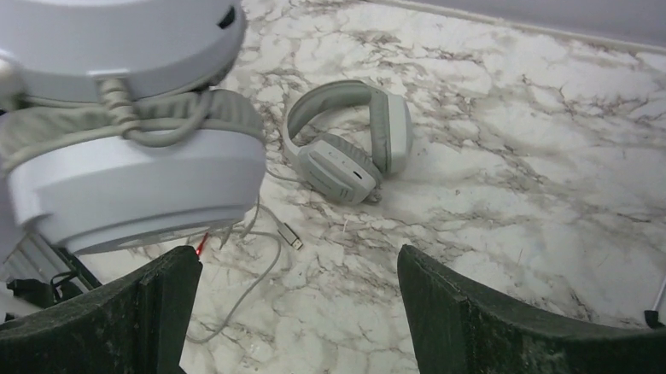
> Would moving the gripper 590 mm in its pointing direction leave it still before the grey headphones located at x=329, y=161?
no
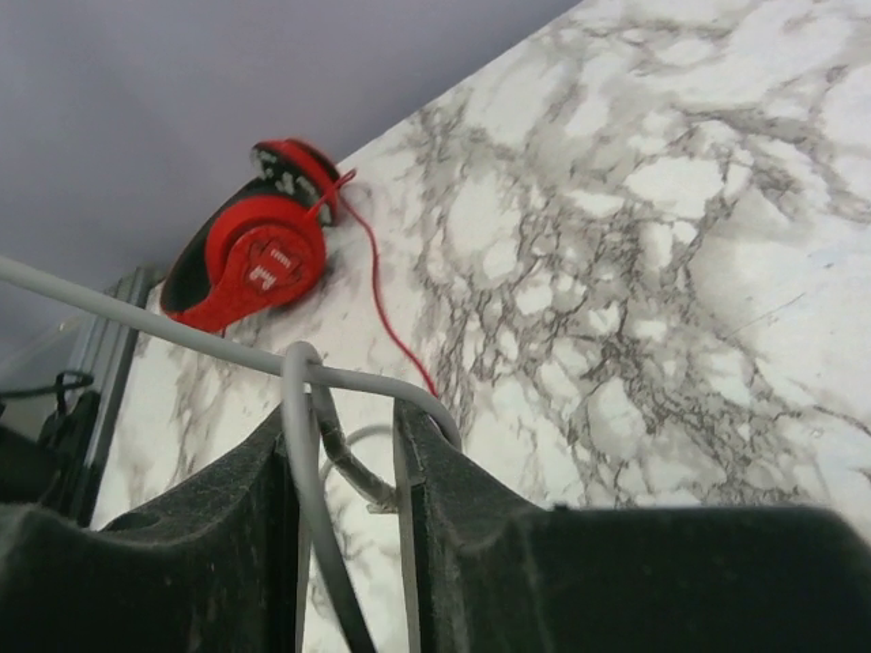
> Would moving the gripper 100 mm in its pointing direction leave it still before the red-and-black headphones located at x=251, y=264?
yes
